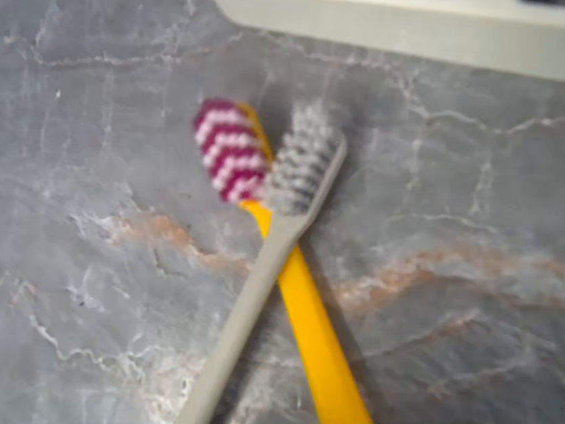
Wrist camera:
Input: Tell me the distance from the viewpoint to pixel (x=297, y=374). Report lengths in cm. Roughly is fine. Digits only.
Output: 11
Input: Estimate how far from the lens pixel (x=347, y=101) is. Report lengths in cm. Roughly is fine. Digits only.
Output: 11
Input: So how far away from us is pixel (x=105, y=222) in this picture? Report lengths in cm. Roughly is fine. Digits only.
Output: 13
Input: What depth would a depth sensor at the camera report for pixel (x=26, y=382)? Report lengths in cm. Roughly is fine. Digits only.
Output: 14
